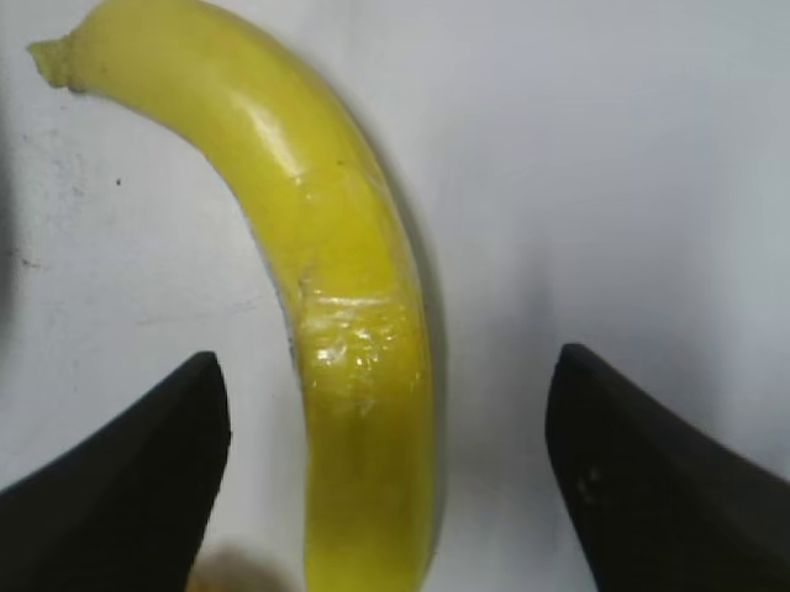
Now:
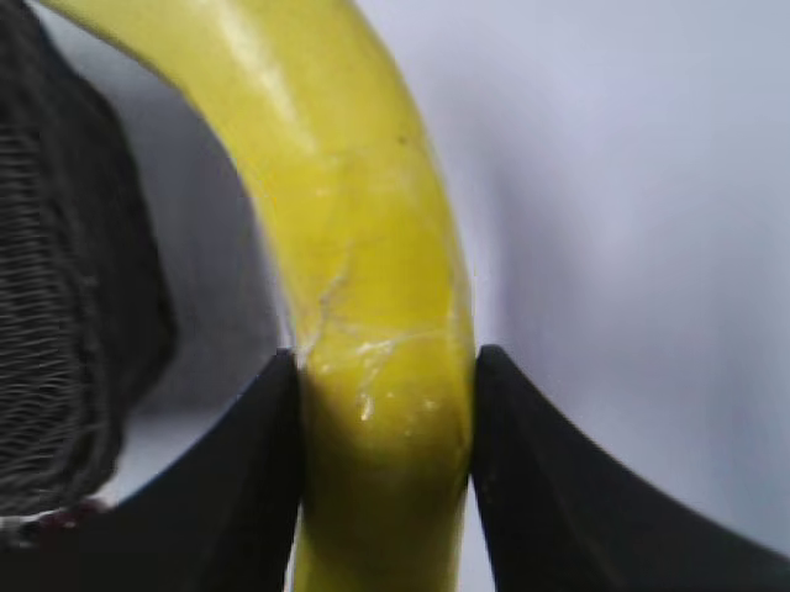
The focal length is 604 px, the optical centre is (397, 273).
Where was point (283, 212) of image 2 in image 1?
moved
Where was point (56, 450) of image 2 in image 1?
out of view
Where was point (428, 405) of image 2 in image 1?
moved
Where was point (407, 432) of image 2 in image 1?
moved
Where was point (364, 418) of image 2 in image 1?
moved
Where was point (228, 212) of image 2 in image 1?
out of view
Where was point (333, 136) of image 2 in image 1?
moved
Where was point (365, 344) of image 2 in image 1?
moved
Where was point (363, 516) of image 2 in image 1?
moved
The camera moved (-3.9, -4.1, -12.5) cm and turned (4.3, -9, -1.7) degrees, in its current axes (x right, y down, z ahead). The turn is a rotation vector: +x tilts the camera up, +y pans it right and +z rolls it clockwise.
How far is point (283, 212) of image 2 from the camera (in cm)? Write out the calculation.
Match in image 1: it moved, so can't triangulate
Depth by eye ~ 9.6 cm
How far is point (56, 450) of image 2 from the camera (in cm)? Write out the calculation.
Match in image 1: out of view, so can't triangulate
Depth by eye ~ 22.6 cm
